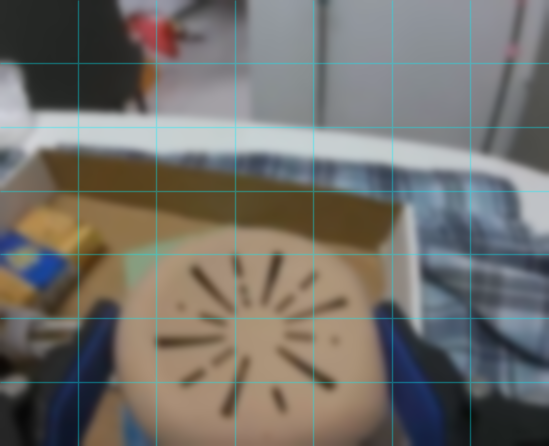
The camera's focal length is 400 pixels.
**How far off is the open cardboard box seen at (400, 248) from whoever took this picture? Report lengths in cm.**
19.2 cm

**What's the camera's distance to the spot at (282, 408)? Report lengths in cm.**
9.1 cm

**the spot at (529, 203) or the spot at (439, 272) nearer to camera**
the spot at (439, 272)

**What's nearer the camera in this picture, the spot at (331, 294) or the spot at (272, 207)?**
the spot at (331, 294)

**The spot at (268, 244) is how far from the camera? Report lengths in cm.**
12.7 cm

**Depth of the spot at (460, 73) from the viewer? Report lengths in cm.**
109.2 cm

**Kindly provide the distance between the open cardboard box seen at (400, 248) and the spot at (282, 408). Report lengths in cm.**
12.3 cm

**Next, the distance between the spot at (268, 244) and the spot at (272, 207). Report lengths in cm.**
9.7 cm

